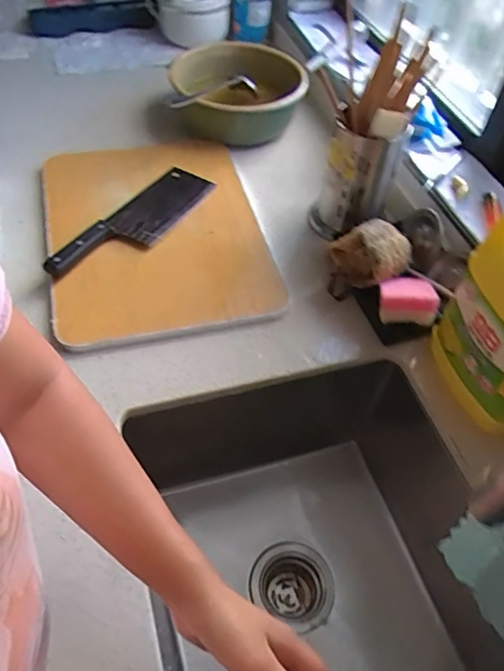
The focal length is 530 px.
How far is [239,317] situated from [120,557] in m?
0.352

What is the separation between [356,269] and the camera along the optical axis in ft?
2.241

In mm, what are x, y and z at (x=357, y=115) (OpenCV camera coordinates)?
(138, -290, 700)

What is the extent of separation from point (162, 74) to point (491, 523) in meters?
1.005

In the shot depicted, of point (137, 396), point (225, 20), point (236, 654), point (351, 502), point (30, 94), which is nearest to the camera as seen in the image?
point (236, 654)

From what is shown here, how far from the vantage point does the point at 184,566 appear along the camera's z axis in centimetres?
38.7

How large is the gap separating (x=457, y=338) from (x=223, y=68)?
27.46 inches

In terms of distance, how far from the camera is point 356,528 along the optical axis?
794 millimetres

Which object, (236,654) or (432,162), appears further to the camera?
(432,162)

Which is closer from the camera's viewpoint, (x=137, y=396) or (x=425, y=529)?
(x=137, y=396)

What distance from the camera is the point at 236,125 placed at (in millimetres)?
903

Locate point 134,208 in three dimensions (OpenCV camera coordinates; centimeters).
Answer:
(-16.8, -18.1, 76.1)

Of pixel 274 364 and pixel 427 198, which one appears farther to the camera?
pixel 427 198

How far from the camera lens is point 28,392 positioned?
1.236 feet

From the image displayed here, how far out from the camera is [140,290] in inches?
27.59

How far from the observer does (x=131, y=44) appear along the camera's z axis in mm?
1149

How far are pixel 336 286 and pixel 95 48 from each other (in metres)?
0.825

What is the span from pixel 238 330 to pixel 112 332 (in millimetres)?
157

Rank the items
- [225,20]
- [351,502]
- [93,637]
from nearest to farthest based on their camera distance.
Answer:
[93,637] → [351,502] → [225,20]

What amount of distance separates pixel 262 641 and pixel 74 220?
2.222ft

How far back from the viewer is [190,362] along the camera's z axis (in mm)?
642

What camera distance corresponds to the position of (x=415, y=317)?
0.621 m

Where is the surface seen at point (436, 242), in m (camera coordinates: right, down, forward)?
(0.258, -0.131, 0.745)
